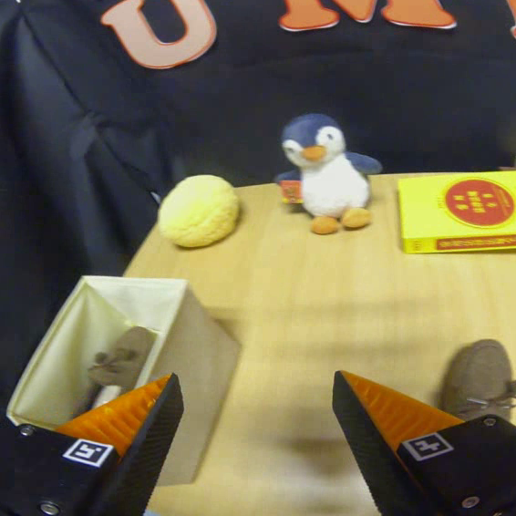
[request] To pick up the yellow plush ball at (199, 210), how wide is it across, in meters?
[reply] 0.154 meters
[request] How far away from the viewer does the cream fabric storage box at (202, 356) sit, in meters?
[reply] 0.316 meters
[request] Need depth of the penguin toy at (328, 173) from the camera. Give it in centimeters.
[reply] 46.9 centimeters
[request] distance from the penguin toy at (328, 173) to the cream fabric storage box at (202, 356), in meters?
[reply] 0.372 meters
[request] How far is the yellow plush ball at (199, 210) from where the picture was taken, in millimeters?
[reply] 530 millimeters
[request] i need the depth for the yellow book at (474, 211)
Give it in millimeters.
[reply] 382 millimeters
